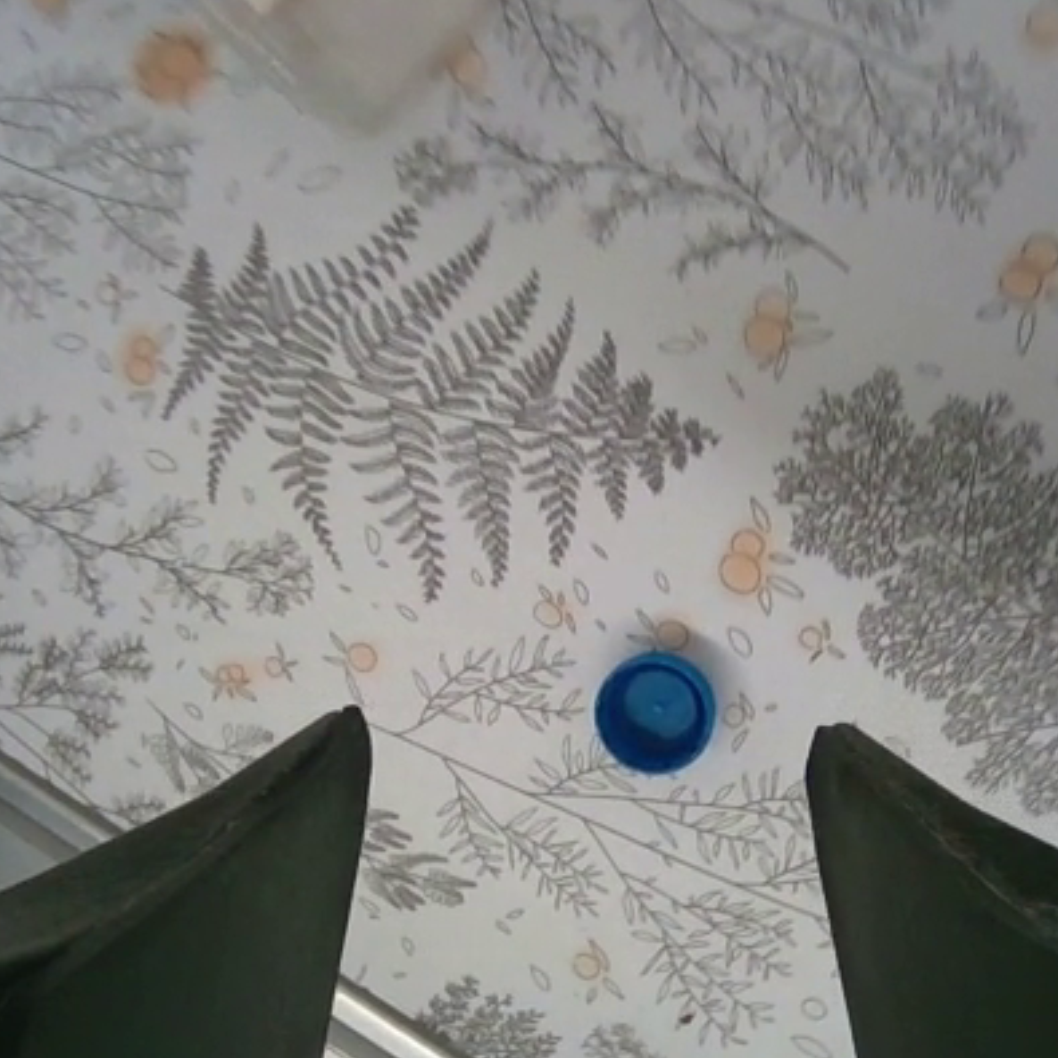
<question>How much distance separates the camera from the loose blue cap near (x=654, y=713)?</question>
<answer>Approx. 280 millimeters.</answer>
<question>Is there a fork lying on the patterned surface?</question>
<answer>No</answer>
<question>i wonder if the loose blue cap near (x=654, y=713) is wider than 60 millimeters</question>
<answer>No.</answer>
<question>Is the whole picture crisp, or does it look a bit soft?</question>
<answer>A bit soft, especially near the top</answer>
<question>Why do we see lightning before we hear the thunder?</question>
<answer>Light travels much faster than sound, so the flash reaches us first.</answer>
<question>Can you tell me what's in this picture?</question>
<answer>A small round blue cap sits on a pale surface printed with ferns, leafy branches and orange berries, with two dark gripper fingers in front and part of a pale, translucent object at the top.</answer>
